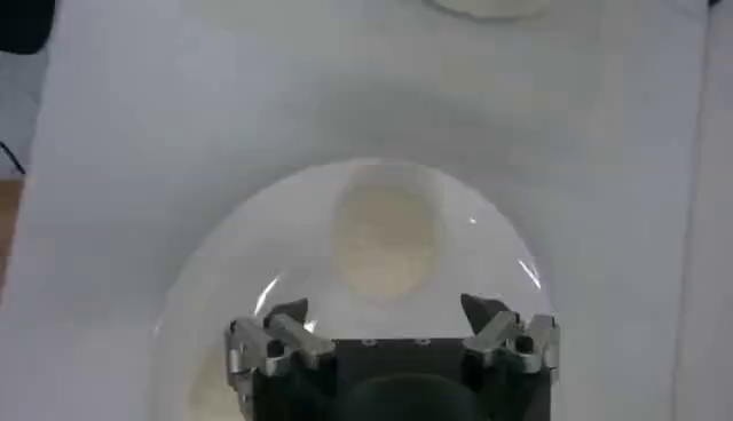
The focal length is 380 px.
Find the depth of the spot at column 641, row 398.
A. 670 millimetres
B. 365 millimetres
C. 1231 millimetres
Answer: B
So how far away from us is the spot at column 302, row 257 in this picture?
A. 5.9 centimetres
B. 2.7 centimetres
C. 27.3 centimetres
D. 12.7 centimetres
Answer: C
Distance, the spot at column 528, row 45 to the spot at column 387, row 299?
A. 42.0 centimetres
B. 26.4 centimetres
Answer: B
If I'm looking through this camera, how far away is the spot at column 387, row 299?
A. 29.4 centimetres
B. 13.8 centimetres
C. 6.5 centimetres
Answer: A
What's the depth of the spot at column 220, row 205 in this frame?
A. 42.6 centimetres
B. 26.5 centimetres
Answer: B
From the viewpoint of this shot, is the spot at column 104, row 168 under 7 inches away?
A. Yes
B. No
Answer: B
